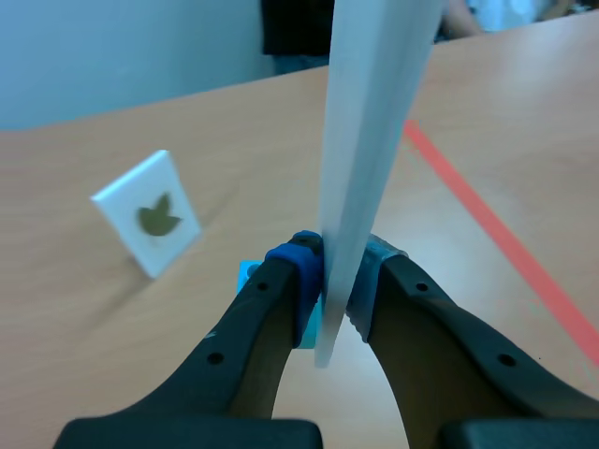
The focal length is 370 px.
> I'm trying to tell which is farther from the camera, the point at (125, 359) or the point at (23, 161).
The point at (23, 161)
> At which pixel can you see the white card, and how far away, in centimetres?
(369, 113), 5.9 centimetres
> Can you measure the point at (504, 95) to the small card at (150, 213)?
Roughly 42.6 centimetres
